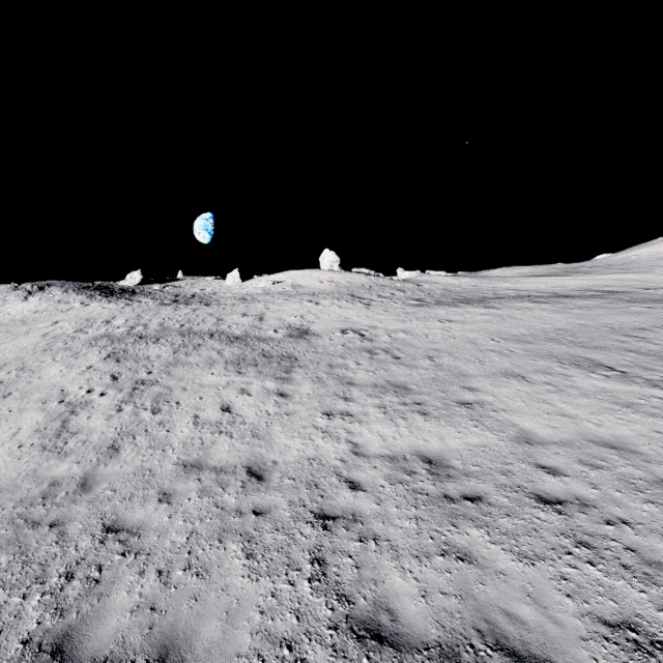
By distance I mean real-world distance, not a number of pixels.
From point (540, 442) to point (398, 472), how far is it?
3.62m

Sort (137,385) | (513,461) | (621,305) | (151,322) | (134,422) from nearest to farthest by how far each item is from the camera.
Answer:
(513,461) → (134,422) → (137,385) → (621,305) → (151,322)

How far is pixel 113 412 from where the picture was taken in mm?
11758

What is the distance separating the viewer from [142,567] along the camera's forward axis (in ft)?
17.9

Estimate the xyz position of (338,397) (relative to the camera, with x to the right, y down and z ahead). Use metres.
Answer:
(0.23, 2.25, 11.34)

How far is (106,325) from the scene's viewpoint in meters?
26.5

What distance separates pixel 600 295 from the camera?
928 inches

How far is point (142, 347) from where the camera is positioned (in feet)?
65.2

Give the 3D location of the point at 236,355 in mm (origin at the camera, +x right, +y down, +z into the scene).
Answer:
(-4821, 1238, 16859)

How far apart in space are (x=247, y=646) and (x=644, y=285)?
116ft

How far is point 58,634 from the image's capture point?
4.48 meters

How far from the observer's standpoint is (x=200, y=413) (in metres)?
11.1

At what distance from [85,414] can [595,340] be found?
20.5 metres

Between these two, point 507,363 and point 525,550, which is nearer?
point 525,550

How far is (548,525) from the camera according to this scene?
18.2ft

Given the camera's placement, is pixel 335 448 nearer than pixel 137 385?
Yes

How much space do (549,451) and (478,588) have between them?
429 centimetres

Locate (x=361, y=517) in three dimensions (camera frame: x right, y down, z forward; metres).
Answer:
(0.55, 3.44, 6.14)

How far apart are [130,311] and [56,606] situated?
3201 centimetres

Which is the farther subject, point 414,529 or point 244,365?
point 244,365

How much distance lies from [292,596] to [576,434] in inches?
295

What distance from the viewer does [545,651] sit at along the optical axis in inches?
151

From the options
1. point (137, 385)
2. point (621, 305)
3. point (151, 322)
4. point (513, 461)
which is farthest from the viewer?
point (151, 322)
